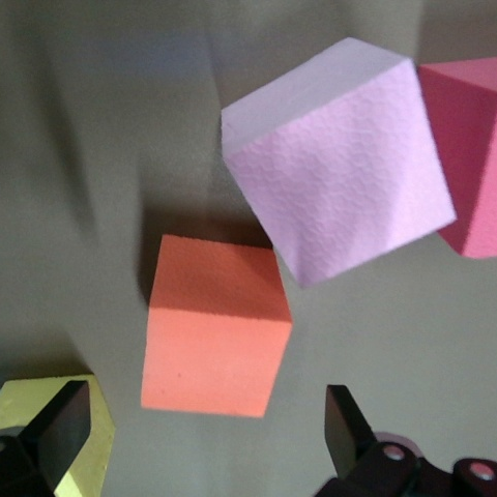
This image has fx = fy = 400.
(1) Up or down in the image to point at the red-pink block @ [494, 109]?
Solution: up
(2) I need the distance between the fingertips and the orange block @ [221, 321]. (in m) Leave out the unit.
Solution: 0.035
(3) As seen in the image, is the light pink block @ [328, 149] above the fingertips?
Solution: yes
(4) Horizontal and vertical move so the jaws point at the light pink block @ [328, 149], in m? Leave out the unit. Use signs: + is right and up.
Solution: 0.040, 0.097
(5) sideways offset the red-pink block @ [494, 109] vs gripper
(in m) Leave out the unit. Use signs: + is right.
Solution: 0.091
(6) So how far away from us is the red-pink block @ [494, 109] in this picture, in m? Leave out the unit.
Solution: 0.124
